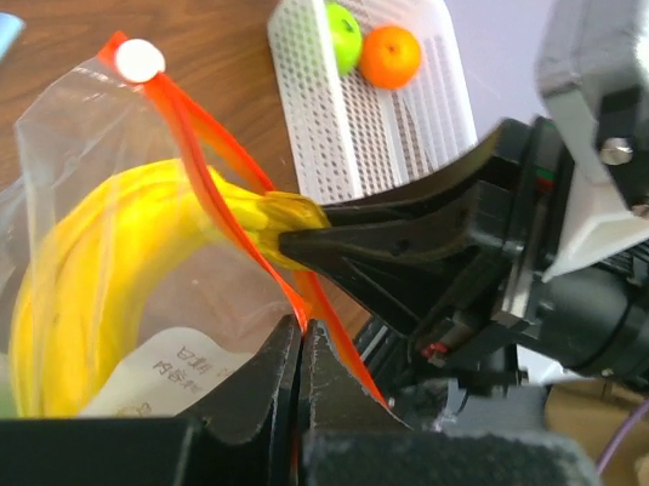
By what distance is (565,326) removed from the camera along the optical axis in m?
0.167

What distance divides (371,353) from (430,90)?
0.340 metres

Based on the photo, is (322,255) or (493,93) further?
(493,93)

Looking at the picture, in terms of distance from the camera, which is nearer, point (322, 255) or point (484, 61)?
point (322, 255)

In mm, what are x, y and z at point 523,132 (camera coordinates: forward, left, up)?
(163, -69, 38)

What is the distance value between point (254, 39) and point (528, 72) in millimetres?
375

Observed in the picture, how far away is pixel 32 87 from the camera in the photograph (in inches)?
12.83

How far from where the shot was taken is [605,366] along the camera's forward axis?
171 millimetres

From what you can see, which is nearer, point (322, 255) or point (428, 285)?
point (428, 285)

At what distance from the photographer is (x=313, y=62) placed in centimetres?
43.1

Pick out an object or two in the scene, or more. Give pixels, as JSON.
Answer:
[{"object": "orange-red zipper", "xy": [193, 153]}, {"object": "banana", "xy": [80, 267]}]

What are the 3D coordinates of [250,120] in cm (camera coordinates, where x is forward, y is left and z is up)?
(46.5, 7.2, 12.0)

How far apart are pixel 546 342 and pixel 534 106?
1.841ft

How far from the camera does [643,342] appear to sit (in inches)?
6.37

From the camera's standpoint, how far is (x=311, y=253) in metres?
0.224

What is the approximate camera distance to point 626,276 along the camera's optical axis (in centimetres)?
16.2

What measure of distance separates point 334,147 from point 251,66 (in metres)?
0.136

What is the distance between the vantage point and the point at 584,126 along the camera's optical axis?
11.2 cm
